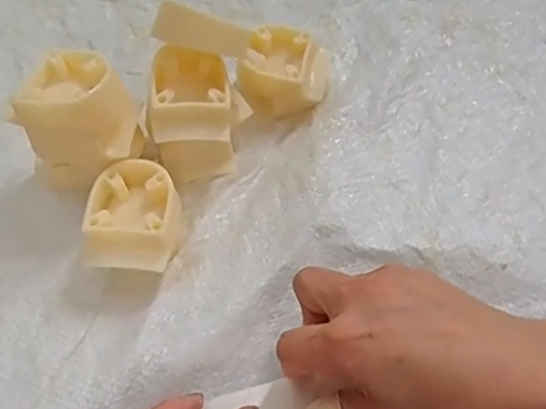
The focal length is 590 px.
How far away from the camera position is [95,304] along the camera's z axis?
0.33 meters

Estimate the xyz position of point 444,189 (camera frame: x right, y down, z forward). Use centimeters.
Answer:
(10.9, -0.9, 37.1)

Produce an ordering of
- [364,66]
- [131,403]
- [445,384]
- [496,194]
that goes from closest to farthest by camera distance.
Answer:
1. [445,384]
2. [131,403]
3. [496,194]
4. [364,66]

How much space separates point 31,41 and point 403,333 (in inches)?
14.10

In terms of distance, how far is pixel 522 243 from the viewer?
0.35 m

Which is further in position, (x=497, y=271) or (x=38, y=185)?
(x=38, y=185)

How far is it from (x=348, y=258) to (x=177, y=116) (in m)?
0.13

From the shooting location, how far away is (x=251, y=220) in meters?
0.36

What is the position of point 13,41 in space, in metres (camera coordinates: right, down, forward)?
(-0.195, -0.123, 0.445)

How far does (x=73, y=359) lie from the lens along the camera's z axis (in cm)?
31.1

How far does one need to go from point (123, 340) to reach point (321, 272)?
11.2 centimetres

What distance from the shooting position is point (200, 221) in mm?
361

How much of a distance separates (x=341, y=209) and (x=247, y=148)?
8.1 centimetres

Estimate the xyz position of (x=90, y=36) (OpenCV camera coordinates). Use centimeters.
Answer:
(-14.0, -12.9, 45.1)

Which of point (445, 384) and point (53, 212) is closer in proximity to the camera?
point (445, 384)

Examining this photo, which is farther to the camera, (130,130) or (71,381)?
(130,130)

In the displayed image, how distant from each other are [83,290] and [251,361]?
10.4 centimetres

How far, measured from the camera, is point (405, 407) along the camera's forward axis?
0.24m

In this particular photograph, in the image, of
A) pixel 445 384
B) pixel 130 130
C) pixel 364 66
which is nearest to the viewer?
pixel 445 384

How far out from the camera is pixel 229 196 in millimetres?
372

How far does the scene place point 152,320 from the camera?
31.9 centimetres

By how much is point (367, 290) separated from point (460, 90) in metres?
0.23

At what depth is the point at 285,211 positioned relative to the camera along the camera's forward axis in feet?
1.18
